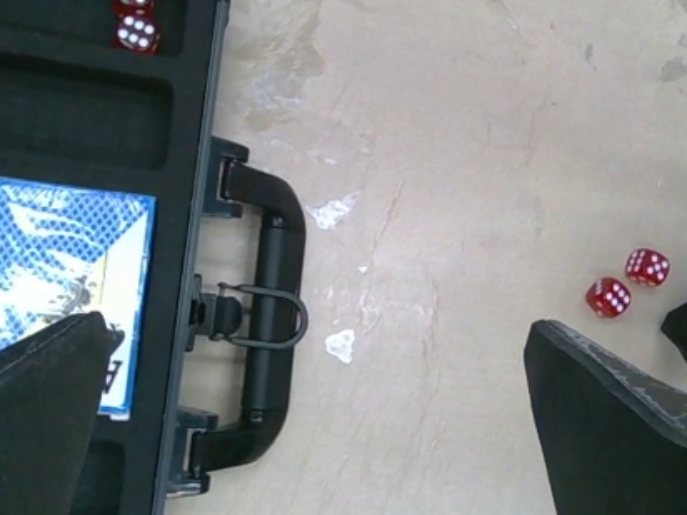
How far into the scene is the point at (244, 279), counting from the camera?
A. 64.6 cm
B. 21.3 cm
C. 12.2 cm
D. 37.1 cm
D. 37.1 cm

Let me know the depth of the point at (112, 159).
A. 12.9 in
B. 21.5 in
A. 12.9 in

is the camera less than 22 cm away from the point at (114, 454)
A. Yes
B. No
B. No

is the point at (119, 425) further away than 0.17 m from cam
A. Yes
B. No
A. Yes

